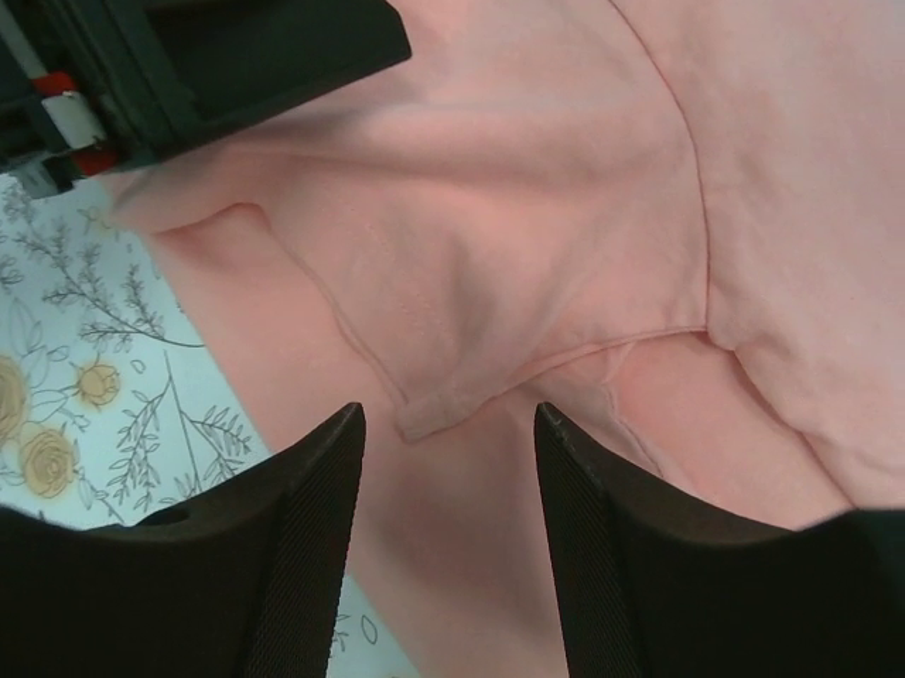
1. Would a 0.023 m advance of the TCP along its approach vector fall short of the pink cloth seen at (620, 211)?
yep
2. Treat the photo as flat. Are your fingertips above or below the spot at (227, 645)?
above
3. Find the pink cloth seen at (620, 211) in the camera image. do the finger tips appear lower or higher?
lower
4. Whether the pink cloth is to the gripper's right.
yep
